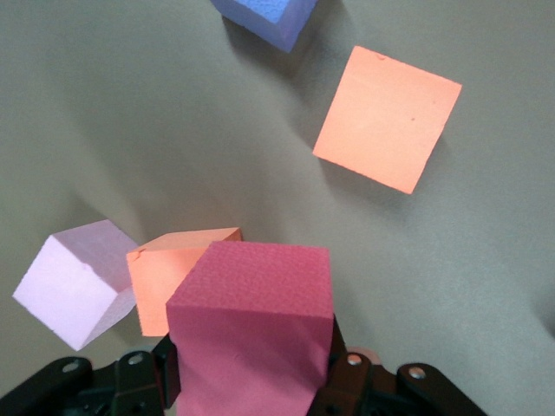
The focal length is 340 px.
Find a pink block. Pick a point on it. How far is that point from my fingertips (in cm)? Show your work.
Where the fingertips would meet: pixel (259, 338), depth ≈ 16.4 cm
Pink block: pixel (251, 311), depth ≈ 11.5 cm
Ahead = object depth − fingertip depth = 11.5 − 16.4 = -4.9 cm
Right of the fingertips ≈ 0.1 cm
Down from the fingertips ≈ -2.8 cm
Total distance = √(ahead² + right² + down²) = √((-4.9)² + 0.1² + (-2.8)²) = 5.6 cm
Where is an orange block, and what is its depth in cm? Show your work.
Position in the image: (390, 110)
Edge pixels: (364, 175), (408, 65)
Apparent size = √((408 − 364)² + (175 − 65)²) = 118 px
Real size ≈ 6.1 cm
Distance from the camera = focal length × real size / apparent size = 340 × 6.1 / 118 = 17.6 cm
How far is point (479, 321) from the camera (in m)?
0.247
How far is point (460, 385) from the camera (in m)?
0.257
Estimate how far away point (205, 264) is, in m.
0.145
